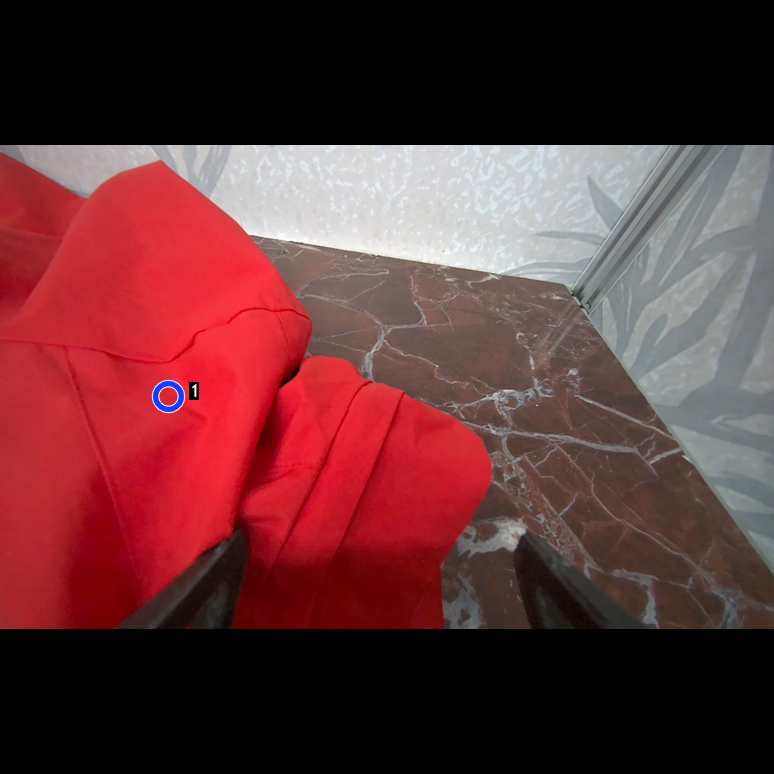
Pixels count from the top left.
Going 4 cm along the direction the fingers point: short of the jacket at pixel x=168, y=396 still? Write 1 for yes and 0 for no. 1
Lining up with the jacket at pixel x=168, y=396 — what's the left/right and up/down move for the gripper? left by 10.1 cm; up by 2.5 cm
